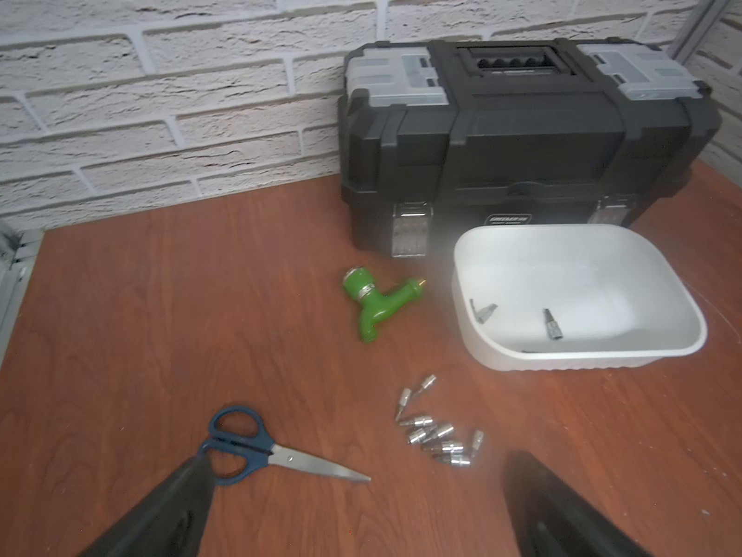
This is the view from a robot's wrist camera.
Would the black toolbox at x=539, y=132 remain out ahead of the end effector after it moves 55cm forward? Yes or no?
No.

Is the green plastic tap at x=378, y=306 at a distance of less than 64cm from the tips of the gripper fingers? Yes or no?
Yes.

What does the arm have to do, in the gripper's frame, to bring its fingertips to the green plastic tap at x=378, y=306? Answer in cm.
Right by 2.0cm, down by 10.2cm and forward by 26.1cm.

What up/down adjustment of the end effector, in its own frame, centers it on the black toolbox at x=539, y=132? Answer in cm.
Up by 7.5cm.

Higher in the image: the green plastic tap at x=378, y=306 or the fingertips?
The green plastic tap at x=378, y=306.

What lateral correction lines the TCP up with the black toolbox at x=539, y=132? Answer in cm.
Right by 18.3cm.

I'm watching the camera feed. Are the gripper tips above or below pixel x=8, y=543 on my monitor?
Above.

